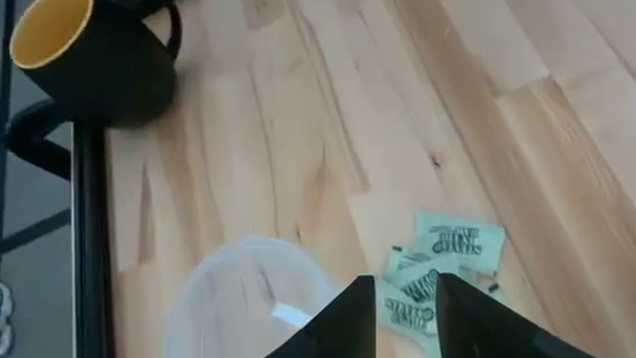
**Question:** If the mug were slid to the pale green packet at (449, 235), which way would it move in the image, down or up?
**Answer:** Down

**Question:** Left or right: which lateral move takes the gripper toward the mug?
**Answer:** Left

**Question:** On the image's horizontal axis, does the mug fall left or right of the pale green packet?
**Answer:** Left

